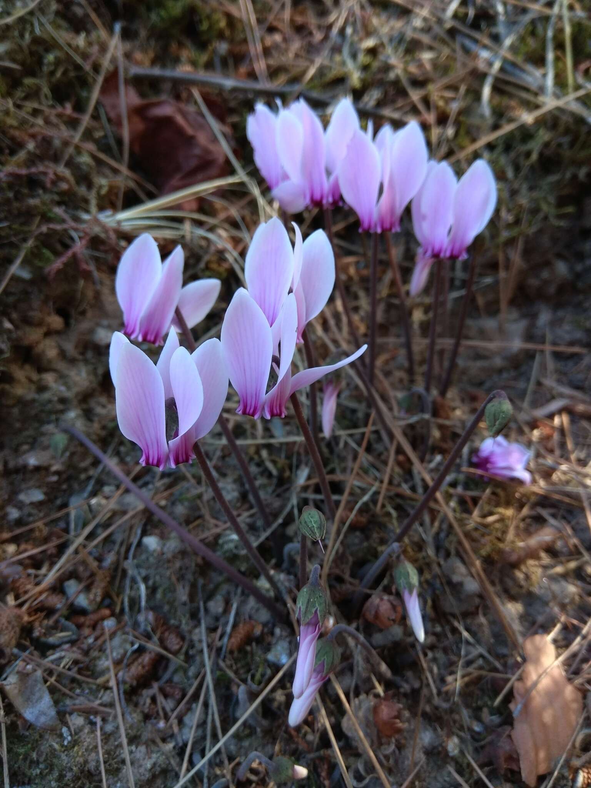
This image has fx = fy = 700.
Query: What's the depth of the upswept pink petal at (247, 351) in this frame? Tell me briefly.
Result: 12.2cm.
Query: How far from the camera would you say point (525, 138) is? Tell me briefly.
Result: It's roughly 22.8cm from the lens.
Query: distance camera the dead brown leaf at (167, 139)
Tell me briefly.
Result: The depth is 21.2cm.
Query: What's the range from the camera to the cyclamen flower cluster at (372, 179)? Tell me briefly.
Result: Looks like 15.9cm.
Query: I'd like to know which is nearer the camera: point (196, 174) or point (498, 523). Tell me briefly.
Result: It's point (498, 523).
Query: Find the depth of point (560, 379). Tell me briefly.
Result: 21.8cm, roughly.
